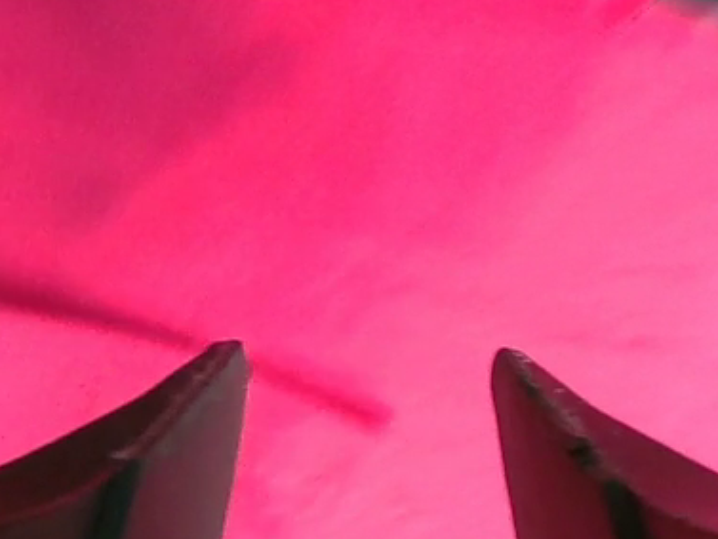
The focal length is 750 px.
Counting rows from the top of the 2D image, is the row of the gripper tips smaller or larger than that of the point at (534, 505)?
smaller
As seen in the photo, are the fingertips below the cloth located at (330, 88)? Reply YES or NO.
YES
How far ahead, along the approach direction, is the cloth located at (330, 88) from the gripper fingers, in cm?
5.9
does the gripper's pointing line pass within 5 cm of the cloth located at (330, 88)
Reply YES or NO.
YES
